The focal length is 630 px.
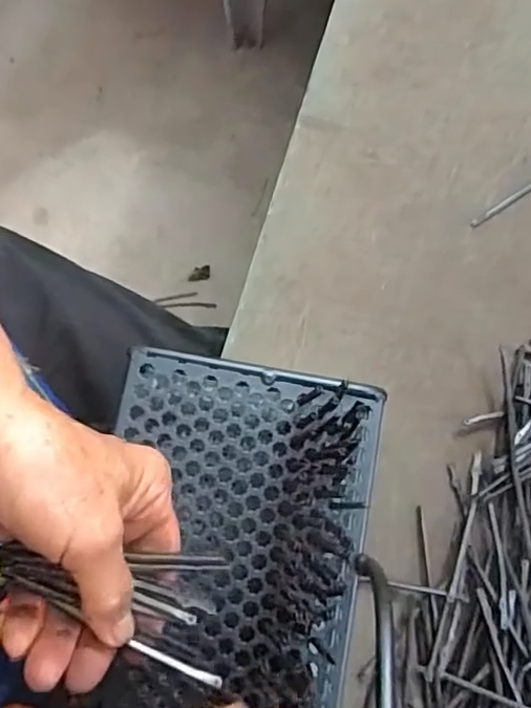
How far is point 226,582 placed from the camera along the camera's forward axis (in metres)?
0.330

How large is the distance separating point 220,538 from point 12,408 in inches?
5.42

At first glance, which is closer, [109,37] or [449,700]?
[449,700]

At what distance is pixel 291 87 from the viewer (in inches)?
42.60

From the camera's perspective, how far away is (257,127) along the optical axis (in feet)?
3.559

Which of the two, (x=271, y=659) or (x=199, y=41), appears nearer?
(x=271, y=659)

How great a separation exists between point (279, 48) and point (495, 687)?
1061mm

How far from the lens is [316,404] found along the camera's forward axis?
1.153ft

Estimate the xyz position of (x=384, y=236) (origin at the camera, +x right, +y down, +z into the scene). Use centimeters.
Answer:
(8.6, -8.5, 45.3)

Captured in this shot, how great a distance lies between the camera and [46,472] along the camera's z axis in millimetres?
244

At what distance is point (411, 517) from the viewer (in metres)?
0.421

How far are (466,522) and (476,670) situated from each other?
0.088 m

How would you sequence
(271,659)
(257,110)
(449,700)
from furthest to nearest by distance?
(257,110)
(449,700)
(271,659)

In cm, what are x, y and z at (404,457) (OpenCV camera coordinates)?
(9.4, 7.0, 42.8)

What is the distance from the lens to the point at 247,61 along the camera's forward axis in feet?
3.644

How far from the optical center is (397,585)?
40.4 centimetres

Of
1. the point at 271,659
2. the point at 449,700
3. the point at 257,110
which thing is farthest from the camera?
the point at 257,110

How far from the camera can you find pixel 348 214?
45.4 centimetres

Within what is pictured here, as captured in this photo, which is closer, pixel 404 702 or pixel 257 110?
pixel 404 702

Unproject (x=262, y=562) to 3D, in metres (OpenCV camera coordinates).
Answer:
(-0.001, 0.110, 0.334)

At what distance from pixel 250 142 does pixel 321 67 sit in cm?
63.0

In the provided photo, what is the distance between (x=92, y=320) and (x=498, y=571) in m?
0.311

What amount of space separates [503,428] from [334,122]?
254mm
